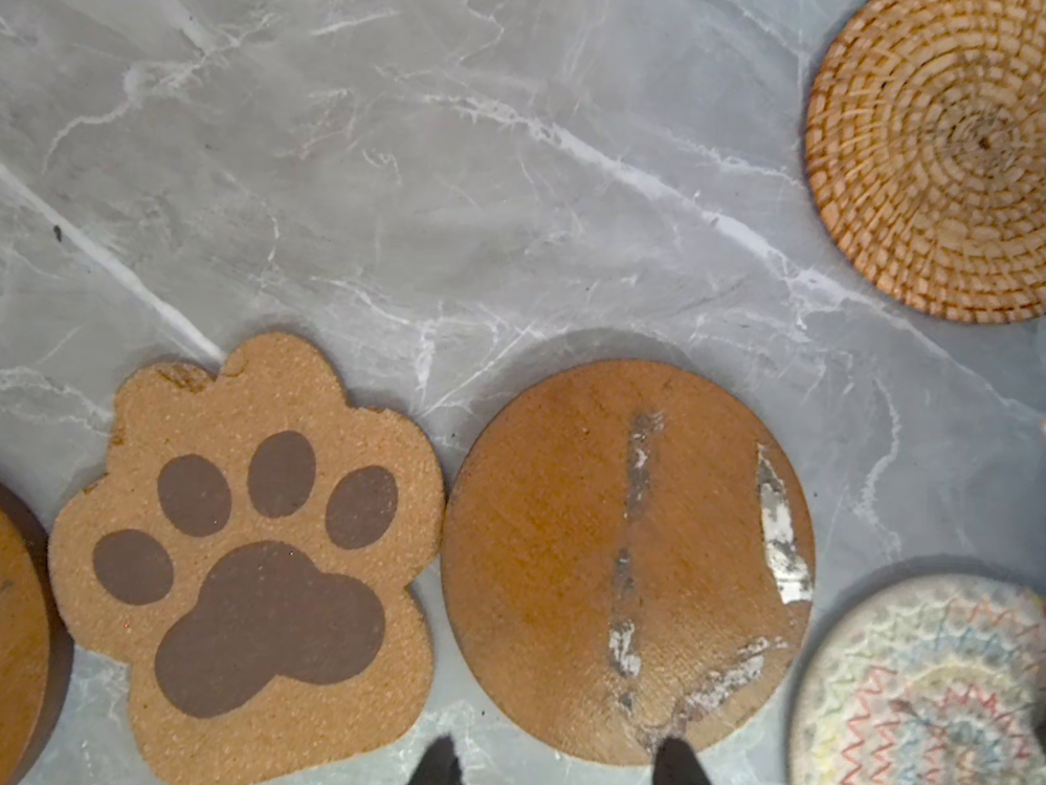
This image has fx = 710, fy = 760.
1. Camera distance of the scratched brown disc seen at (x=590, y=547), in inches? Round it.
8 in
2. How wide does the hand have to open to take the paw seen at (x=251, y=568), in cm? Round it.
11 cm
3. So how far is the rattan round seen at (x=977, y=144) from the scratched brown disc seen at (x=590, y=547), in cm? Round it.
17 cm
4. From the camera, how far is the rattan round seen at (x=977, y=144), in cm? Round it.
22 cm
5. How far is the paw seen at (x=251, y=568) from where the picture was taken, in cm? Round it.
21 cm
